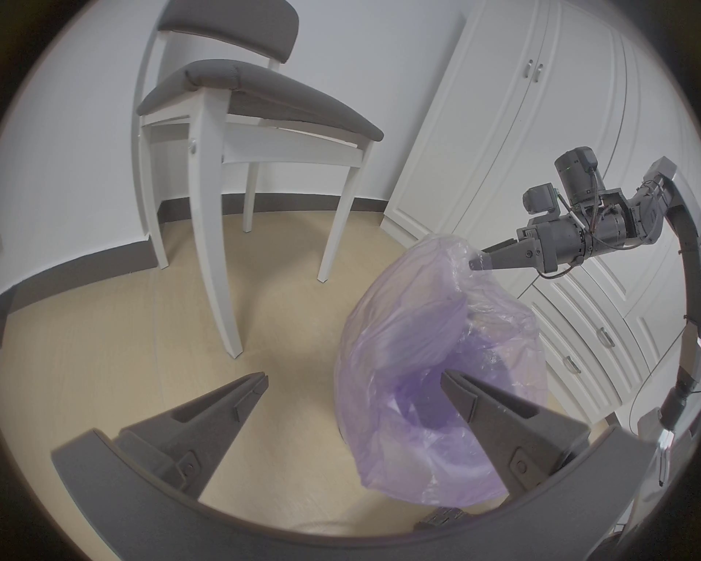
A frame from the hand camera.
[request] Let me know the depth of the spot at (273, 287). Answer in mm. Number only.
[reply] 506
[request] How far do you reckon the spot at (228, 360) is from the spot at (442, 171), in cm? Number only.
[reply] 103.0
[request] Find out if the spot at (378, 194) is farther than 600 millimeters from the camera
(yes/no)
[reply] Yes
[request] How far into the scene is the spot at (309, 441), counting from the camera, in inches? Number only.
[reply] 10.6
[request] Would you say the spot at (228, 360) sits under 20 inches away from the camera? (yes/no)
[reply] Yes
